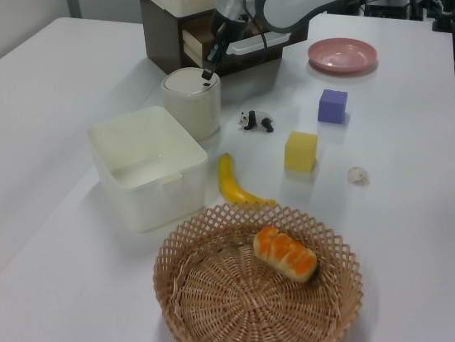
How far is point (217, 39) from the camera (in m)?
1.04
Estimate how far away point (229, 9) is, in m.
0.99
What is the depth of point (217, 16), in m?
1.02
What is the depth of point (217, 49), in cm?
105.7
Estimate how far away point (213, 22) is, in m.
1.04
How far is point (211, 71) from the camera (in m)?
1.13
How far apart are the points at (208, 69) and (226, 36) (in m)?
0.12
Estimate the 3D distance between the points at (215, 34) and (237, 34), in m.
0.04
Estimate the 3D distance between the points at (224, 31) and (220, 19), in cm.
2.5
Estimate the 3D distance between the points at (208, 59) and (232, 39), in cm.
6.4
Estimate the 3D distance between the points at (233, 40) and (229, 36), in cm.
1.5
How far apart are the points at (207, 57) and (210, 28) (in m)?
0.06
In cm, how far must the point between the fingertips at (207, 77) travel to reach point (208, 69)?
3.1
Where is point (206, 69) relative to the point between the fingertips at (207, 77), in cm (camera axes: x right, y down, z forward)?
-0.3, -1.5, -3.0
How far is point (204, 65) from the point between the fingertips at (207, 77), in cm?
6.8
